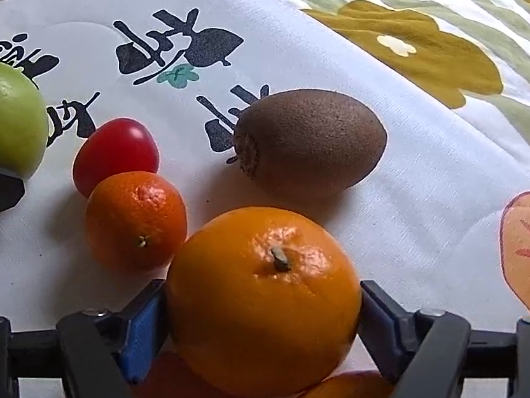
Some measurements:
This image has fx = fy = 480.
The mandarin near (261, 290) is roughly 5.0 cm across.
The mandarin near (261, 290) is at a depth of 11.1 cm.
